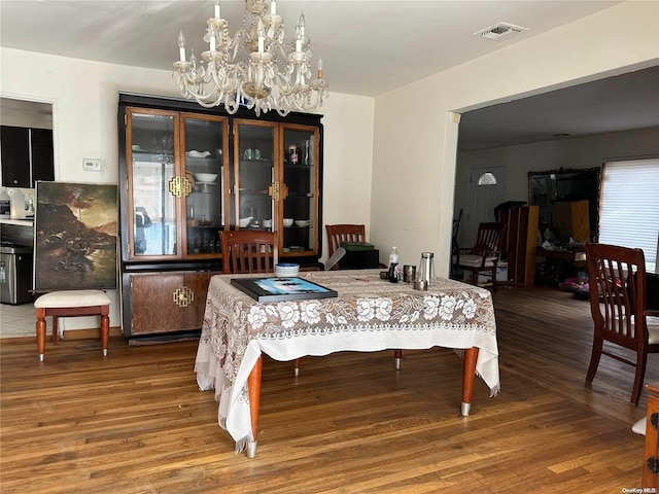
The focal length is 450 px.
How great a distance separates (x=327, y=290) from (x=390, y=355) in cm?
164

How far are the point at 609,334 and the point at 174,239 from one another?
133 inches

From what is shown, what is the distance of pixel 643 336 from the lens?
2.78 metres

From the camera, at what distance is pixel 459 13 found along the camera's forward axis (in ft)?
9.00

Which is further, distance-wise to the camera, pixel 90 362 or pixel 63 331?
pixel 63 331

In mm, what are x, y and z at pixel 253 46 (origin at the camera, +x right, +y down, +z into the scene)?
(-385, -1019, 2273)

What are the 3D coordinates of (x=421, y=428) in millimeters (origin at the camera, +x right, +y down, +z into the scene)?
(504, 994, 2445)

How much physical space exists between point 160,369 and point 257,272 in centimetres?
99

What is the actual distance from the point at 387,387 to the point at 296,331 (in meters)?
1.16

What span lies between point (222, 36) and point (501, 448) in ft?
8.11

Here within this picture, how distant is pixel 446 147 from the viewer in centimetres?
396

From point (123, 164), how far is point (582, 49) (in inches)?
133

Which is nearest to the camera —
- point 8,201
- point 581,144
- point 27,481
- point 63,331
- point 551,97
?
point 27,481

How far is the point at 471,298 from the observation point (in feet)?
8.21

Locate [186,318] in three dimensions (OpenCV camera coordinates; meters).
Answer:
(-1.22, 0.61, 3.83)

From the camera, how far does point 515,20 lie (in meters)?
2.83

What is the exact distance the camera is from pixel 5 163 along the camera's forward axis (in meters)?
5.74

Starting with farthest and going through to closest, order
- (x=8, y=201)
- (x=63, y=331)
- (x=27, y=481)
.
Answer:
(x=8, y=201) → (x=63, y=331) → (x=27, y=481)

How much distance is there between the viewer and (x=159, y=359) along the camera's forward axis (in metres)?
3.42

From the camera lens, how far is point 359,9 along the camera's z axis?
2.71 m

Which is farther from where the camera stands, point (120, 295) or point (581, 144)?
point (581, 144)

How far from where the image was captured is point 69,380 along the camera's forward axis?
3.00 m
